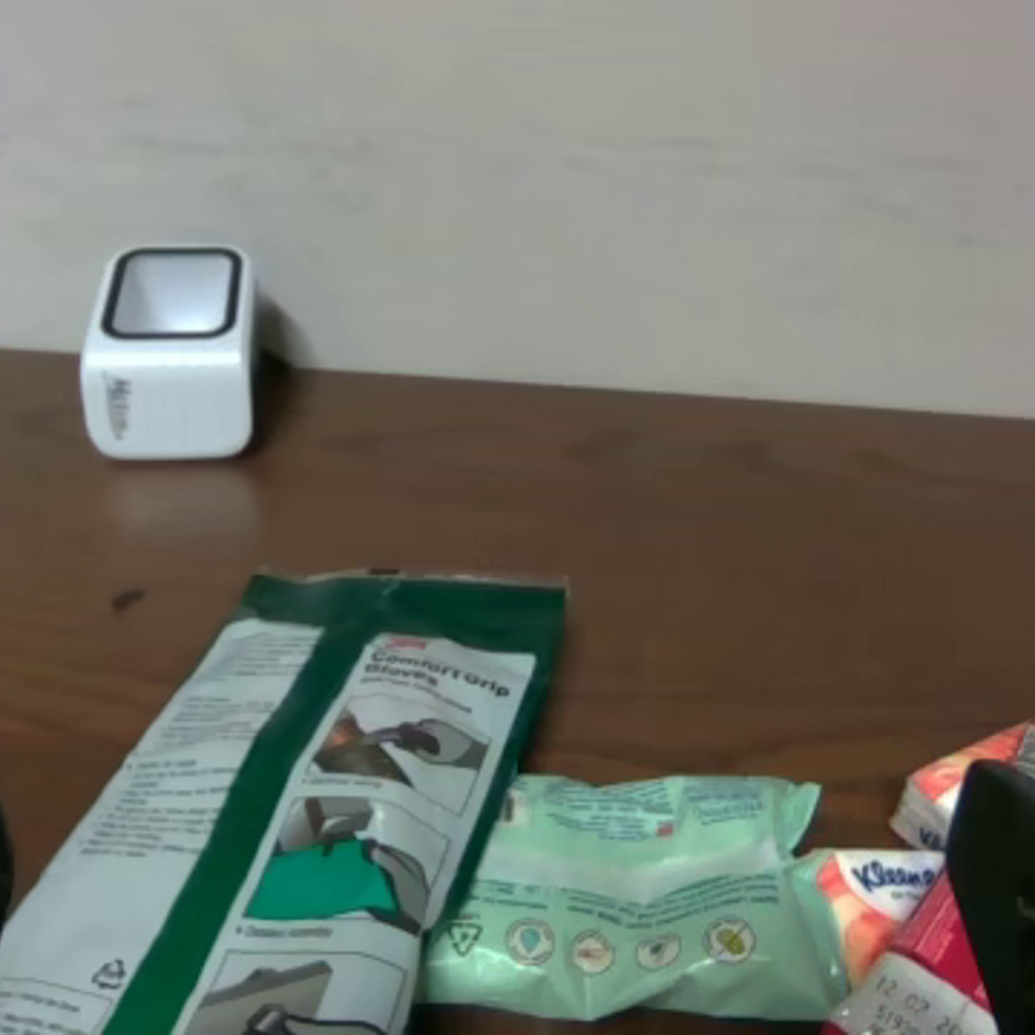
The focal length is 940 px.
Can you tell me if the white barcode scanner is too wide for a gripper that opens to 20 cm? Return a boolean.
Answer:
False
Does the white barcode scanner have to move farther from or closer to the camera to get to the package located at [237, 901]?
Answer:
closer
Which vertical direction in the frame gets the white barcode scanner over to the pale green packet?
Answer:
down
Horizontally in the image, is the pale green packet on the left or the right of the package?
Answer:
right
